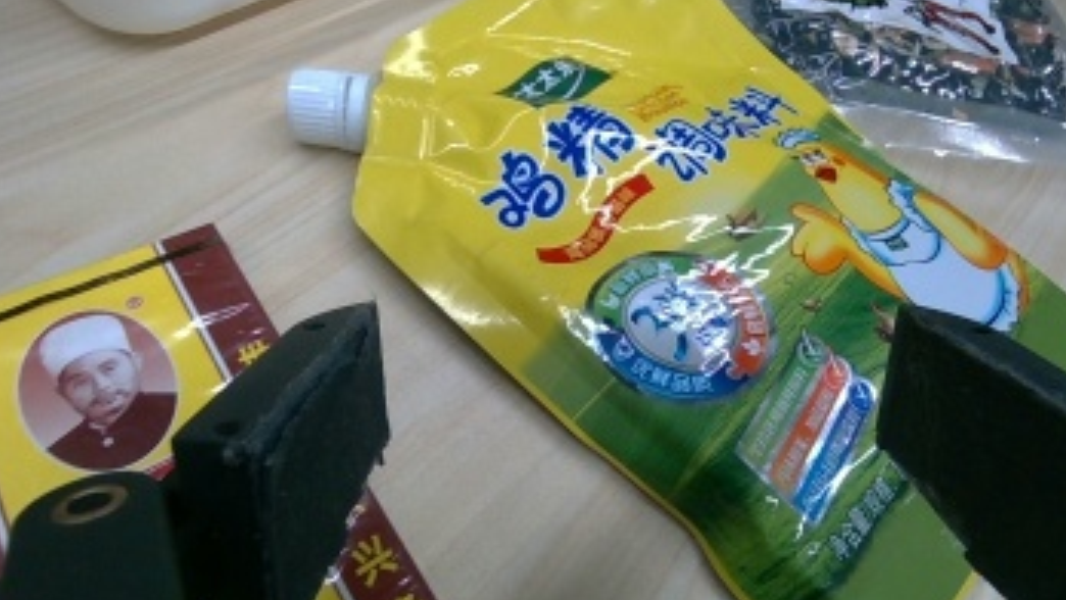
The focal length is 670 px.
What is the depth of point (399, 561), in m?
0.104
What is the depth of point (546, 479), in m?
0.143
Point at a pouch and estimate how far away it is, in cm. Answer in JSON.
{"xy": [693, 286], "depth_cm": 15.5}
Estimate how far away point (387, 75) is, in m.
0.190
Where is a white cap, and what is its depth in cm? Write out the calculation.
Pixel: (332, 105)
Edges: (285, 106), (364, 112)
Size in the image = sqrt((364 - 285)^2 + (112 - 106)^2) = 79 px
Real size: about 2.0 cm
Distance = focal length * real size / size in the image = 670 * 2.0 / 79 = 17.0 cm
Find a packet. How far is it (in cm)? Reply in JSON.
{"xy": [65, 393], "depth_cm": 11.1}
